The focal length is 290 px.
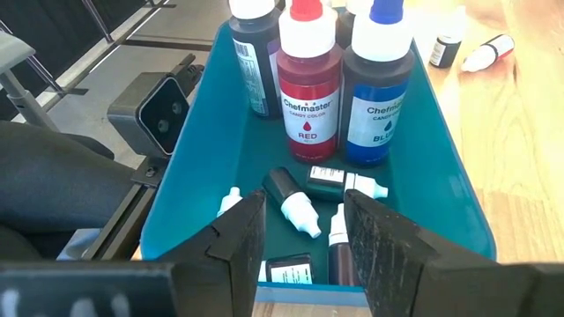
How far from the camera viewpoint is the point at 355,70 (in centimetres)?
13.7

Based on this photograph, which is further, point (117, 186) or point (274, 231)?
point (117, 186)

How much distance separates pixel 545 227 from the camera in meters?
0.157

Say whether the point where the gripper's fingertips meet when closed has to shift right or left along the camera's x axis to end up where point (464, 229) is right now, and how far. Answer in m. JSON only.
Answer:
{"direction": "right", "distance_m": 0.061}

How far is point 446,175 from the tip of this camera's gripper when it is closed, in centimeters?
6.6

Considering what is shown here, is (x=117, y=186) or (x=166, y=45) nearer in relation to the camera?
(x=117, y=186)

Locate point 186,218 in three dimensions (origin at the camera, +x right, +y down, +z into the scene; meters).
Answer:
(-0.045, 0.029, 0.134)

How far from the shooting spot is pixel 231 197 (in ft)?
0.573

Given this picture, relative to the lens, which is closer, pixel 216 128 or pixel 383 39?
pixel 383 39

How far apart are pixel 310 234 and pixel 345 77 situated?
88 mm

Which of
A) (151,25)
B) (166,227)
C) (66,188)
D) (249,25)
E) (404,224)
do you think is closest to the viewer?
(404,224)

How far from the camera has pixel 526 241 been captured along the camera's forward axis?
6.05 inches

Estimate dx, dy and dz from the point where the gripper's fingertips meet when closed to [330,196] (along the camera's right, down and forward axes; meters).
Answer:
(0.020, 0.006, 0.063)

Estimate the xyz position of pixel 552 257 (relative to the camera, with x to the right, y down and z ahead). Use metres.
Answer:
(0.143, 0.053, 0.148)

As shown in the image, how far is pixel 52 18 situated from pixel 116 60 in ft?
1.289

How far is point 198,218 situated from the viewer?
0.145m

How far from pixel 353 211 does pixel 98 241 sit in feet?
0.549

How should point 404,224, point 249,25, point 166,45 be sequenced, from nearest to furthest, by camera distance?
point 404,224
point 249,25
point 166,45

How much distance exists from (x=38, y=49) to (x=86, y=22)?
0.397 m

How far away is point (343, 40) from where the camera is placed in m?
0.160

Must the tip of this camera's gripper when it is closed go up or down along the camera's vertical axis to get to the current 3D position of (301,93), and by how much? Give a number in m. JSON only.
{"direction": "up", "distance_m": 0.052}

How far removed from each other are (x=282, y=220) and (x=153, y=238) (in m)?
0.085

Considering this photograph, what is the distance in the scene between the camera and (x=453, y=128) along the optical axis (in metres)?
0.207

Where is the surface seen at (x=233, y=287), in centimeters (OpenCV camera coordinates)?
(-1.1, 3.0, 6.5)

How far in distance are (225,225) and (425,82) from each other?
0.130 meters

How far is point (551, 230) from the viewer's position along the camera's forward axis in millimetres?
156

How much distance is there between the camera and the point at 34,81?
1.693 metres
